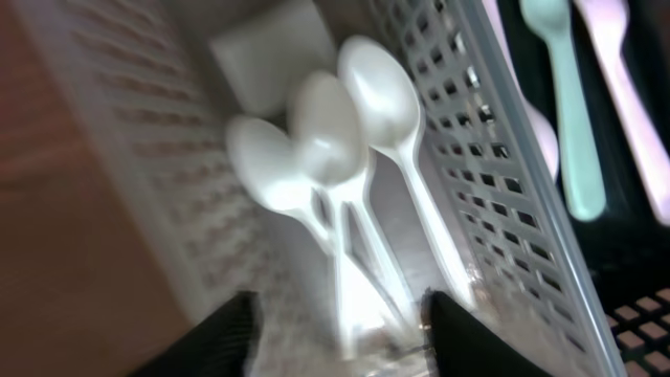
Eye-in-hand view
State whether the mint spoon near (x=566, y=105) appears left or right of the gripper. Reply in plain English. To reach the mint spoon near (x=566, y=105), the hand has to go right.
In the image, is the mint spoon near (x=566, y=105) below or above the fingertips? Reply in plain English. The mint spoon near (x=566, y=105) appears above the fingertips in the image.
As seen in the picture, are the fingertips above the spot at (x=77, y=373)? Yes.
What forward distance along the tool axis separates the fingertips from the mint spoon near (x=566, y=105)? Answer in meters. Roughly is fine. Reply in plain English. Measured along the approach axis, the fingertips are short of the mint spoon near (x=566, y=105) by 0.12 m.
